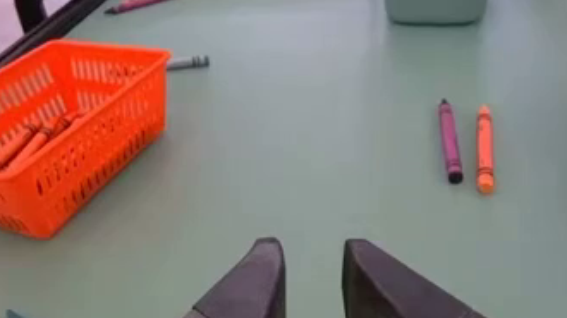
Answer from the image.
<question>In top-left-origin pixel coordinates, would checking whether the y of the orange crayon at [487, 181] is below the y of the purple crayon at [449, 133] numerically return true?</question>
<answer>no</answer>
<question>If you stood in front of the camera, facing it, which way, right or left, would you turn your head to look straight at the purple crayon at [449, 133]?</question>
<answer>left</answer>
